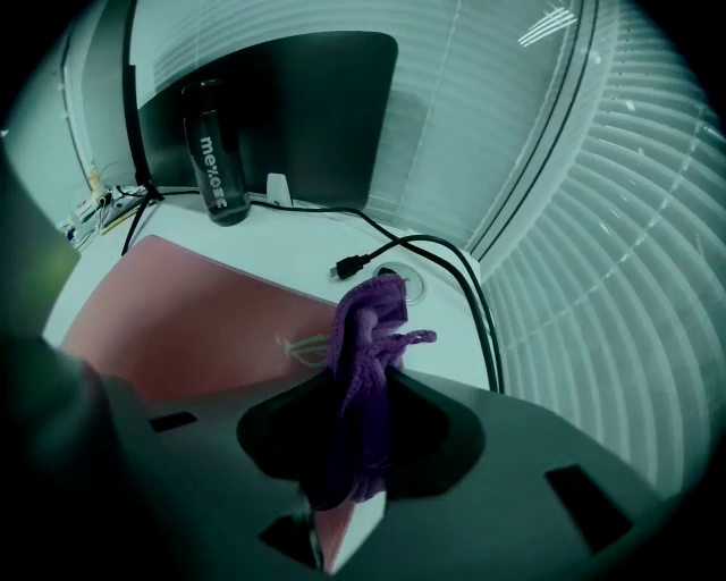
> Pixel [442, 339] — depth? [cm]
16.1 cm
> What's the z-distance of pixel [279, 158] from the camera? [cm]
20.3 cm
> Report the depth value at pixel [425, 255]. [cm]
14.5 cm
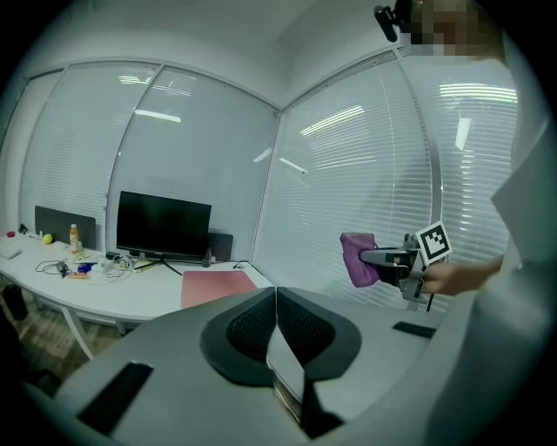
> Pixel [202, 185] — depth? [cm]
93.0 cm
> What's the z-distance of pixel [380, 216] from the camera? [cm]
43.6 cm
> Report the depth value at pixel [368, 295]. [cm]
42.3 cm
